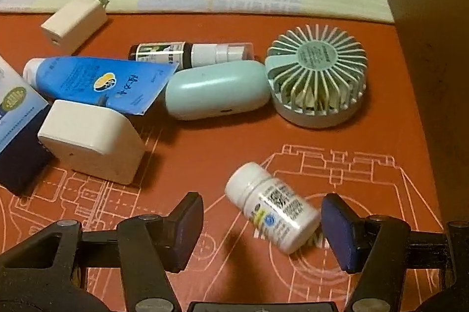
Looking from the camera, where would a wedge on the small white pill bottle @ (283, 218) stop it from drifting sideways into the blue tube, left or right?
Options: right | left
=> left
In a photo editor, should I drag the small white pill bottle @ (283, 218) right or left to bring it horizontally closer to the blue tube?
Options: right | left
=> left
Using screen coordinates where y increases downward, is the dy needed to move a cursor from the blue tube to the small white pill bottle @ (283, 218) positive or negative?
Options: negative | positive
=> positive
